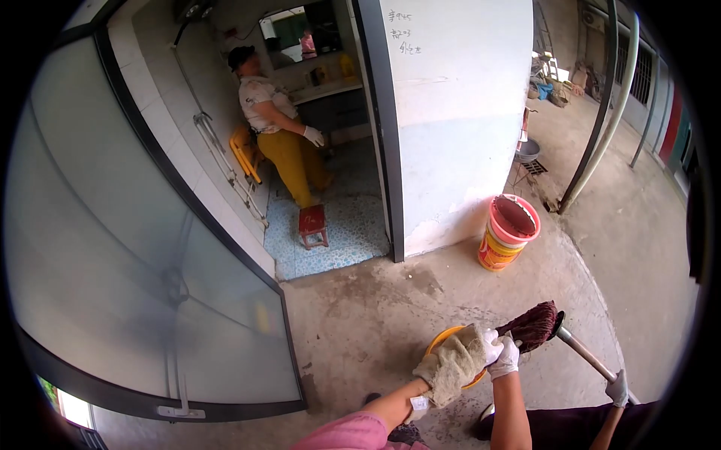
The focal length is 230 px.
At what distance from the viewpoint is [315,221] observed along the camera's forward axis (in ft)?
5.39

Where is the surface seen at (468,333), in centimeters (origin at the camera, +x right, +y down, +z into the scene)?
(23.9, 22.6, 40.3)

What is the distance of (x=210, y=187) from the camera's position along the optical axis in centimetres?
105.5

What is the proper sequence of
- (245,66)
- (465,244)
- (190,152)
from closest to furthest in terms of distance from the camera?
(190,152) < (245,66) < (465,244)

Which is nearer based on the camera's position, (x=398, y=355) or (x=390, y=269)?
(x=398, y=355)

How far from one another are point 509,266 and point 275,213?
2053 millimetres

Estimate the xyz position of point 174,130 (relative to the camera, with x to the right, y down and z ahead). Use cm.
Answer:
(-82.5, -43.9, 74.9)

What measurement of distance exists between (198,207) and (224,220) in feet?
0.87

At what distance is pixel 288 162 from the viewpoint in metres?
1.56

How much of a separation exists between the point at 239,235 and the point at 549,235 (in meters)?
2.40

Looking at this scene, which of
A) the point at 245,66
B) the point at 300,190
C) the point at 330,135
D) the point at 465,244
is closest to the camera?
the point at 245,66

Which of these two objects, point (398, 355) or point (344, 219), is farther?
point (344, 219)

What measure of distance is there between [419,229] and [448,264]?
1.347 feet

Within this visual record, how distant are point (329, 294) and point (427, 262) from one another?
2.332 ft

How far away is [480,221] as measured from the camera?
1.44m

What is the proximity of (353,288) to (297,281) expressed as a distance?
1.400 ft

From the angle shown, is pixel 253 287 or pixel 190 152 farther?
pixel 253 287

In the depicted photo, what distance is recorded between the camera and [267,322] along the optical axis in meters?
1.16

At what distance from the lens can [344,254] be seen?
5.594ft

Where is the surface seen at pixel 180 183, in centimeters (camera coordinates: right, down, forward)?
(-71.2, -17.6, 73.8)

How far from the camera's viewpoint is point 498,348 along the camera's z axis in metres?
0.37

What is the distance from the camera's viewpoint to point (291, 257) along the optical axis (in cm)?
177.3

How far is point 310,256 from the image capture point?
1755 mm
